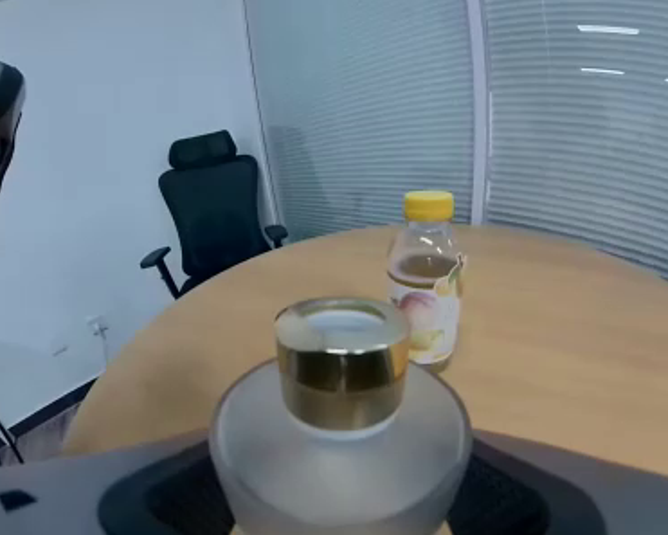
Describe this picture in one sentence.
A frosted container with a gold-colored neck is in the foreground, with a yellow-capped drink bottle on a round wooden table behind it, in an office with a black chair and window blinds.
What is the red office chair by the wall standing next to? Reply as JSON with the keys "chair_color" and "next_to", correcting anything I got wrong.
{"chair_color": "black", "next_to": "round wooden table"}
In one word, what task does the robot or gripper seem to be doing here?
Unclear
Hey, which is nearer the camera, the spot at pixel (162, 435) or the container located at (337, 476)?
The container located at (337, 476)
